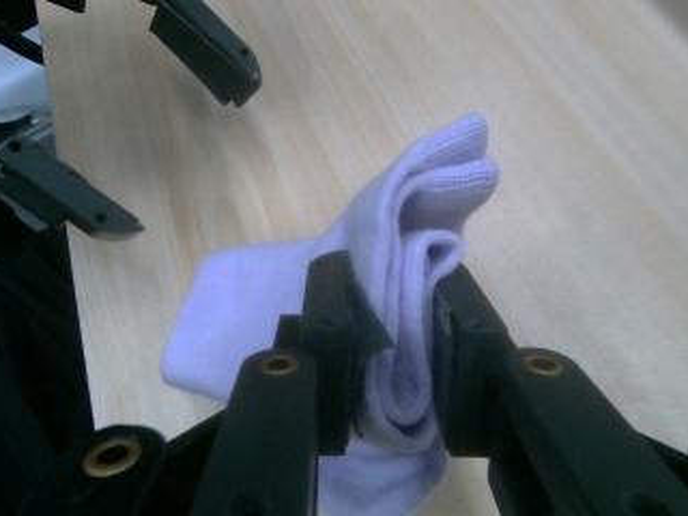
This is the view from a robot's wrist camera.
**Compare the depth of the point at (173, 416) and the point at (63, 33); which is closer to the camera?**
The point at (173, 416) is closer to the camera.

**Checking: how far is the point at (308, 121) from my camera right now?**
Its depth is about 17.9 cm.

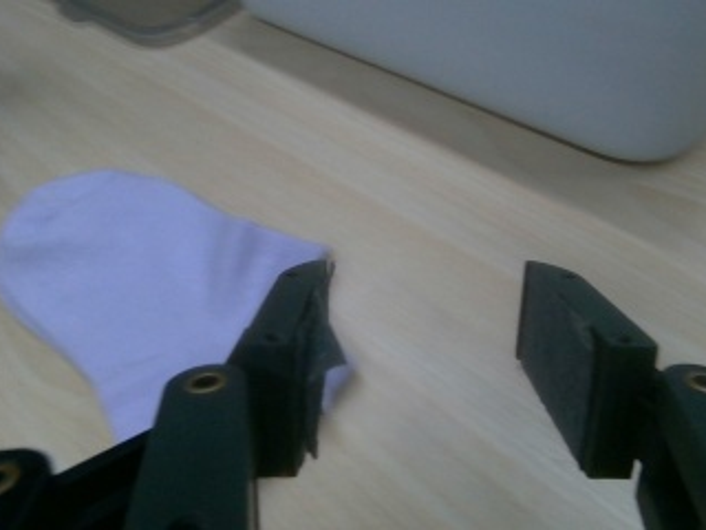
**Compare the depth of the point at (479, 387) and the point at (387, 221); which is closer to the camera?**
The point at (479, 387) is closer to the camera.

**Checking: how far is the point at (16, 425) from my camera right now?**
Its depth is about 18.1 cm.

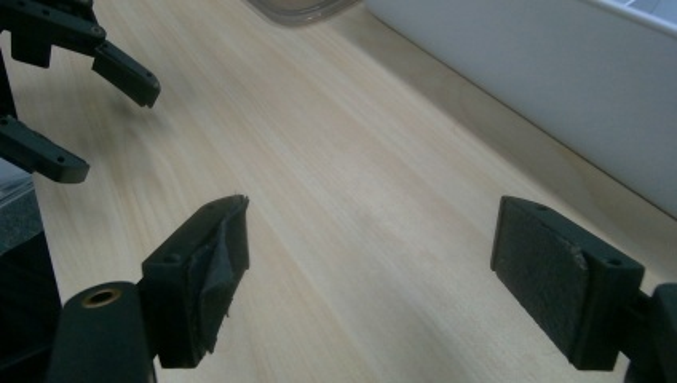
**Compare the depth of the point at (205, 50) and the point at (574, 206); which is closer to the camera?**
The point at (574, 206) is closer to the camera.

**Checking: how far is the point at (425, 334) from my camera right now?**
Its depth is about 14.9 cm.

